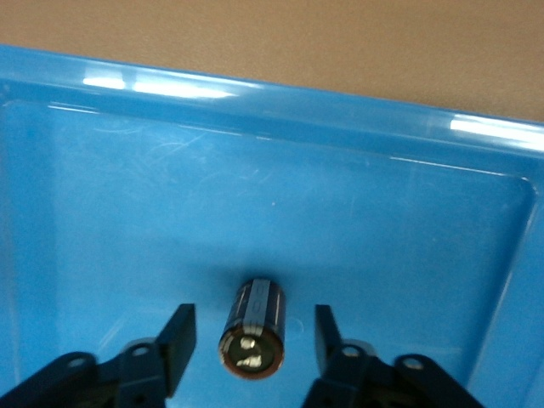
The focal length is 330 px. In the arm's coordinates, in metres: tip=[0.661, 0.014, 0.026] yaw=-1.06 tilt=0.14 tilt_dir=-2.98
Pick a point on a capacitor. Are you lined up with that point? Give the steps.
Capacitor: pixel (252, 328)
Where the gripper would land: (254, 332)
Offset right in the image ≈ 0.002 m
Offset up in the image ≈ 0.012 m
Image right, in the arm's axes = (cos(yaw), sin(yaw)) = (cos(-1.06), sin(-1.06)) = (0.489, -0.872)
Image up, in the arm's axes = (-sin(yaw), cos(yaw)) = (0.872, 0.489)
Move = offset right × image right + offset up × image up = 0.002 × (0.489, -0.872) + 0.012 × (0.872, 0.489) = (0.011, 0.004) m
Target = tip + move = (0.661, 0.014) + (0.011, 0.004) = (0.672, 0.018) m
Length of the move = √(0.011² + 0.004²) = 0.012 m
Lined up (within 0.02 m)? 0.012 < 0.02, so yes
